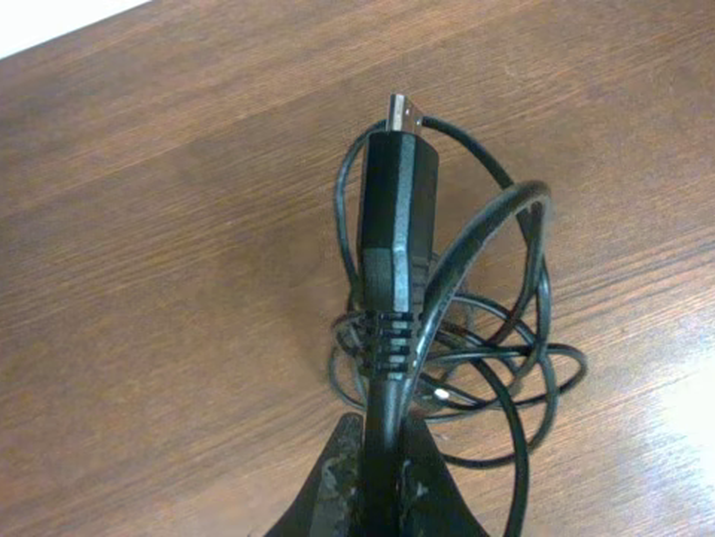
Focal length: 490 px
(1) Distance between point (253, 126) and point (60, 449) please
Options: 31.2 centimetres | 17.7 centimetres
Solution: 31.2 centimetres
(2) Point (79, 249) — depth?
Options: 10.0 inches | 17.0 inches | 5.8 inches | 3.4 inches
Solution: 17.0 inches
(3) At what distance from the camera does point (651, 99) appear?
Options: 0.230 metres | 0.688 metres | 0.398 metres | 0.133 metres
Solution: 0.398 metres
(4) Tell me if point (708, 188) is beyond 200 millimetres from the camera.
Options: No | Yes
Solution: Yes
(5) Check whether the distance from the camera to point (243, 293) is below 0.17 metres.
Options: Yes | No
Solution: No
